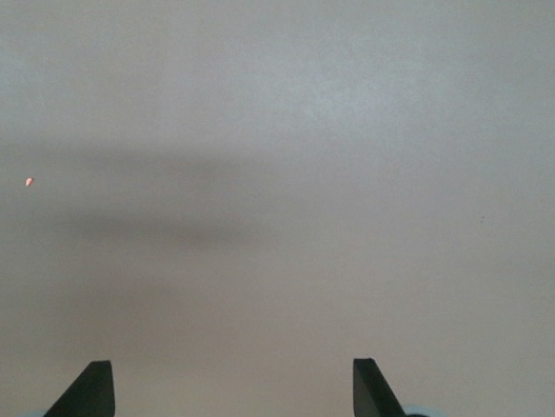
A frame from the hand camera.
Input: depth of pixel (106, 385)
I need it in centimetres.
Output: 14.1 centimetres
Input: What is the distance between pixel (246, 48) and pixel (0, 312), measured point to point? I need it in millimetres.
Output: 533 millimetres
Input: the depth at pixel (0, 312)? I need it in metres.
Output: 0.596 metres
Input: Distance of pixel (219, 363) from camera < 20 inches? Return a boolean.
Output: false
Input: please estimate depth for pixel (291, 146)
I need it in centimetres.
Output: 56.2 centimetres
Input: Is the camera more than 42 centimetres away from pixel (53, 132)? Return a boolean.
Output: true
